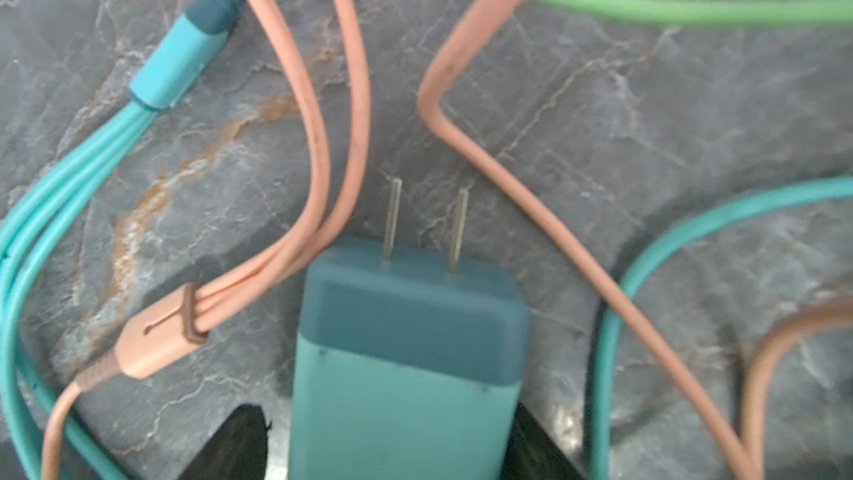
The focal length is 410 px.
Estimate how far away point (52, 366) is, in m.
0.115
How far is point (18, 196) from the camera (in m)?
0.112
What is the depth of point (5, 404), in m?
0.108
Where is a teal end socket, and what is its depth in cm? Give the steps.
Location: (411, 339)
Endpoints: (294, 372), (514, 410)
Size in pixels = sqrt((514 - 294)^2 + (410 - 372)^2) = 223 px
Real size ≈ 4.0 cm
Depth = focal length * real size / size in pixels = 410 * 4.0 / 223 = 7.4 cm
